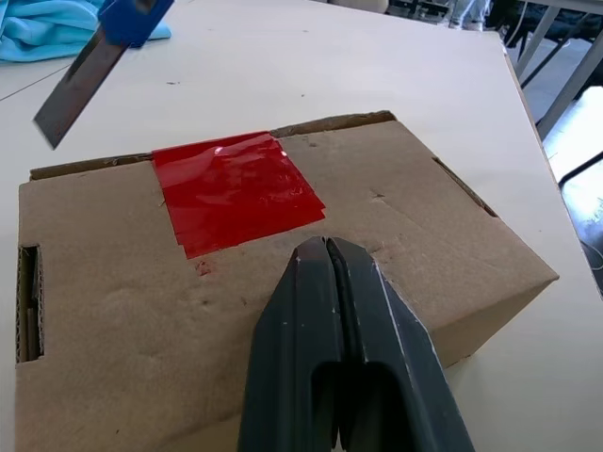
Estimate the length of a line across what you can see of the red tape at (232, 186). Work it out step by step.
True size ≈ 4.6 cm
Edge pixels: (167, 206), (296, 168)
Size in pixels = √((296 − 167)² + (206 − 168)²) = 134 px
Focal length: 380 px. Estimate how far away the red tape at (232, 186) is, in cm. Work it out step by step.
Depth = focal length × true size ÷ size in pixels = 380 × 4.6 ÷ 134 = 13.0 cm
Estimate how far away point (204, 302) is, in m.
0.094
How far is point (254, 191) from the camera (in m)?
0.124
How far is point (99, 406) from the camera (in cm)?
7.4
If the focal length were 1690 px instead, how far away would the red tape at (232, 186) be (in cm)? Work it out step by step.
Depth = focal length × true size ÷ size in pixels = 1690 × 4.6 ÷ 134 = 58.0 cm
